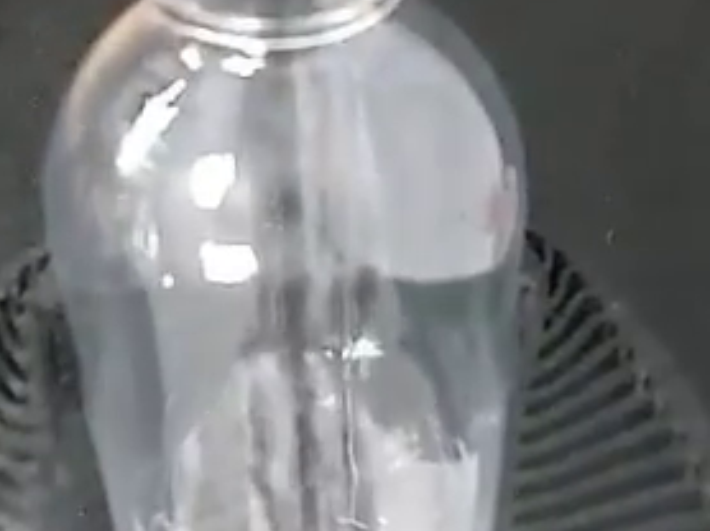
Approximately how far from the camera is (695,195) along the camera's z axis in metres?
0.250

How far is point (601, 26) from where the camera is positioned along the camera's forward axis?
241 millimetres

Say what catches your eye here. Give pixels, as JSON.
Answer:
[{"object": "uncapped bottle", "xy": [279, 131]}]

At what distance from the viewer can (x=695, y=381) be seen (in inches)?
10.09

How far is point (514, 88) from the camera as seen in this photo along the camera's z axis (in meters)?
0.240

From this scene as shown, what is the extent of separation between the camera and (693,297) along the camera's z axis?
25.4cm

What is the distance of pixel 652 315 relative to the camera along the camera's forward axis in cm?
25.3
